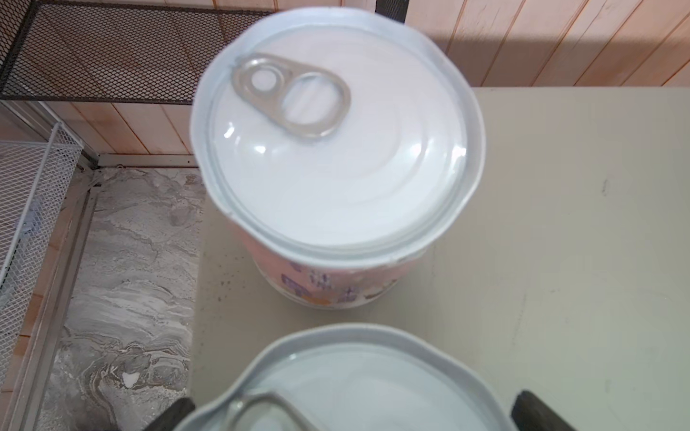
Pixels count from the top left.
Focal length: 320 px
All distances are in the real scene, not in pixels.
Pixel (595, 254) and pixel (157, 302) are 50.7 centimetres apart.
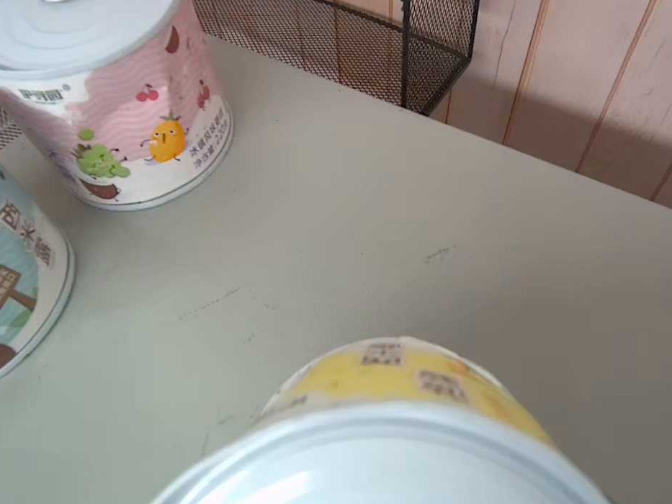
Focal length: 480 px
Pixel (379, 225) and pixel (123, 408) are 10.2 centimetres apart.
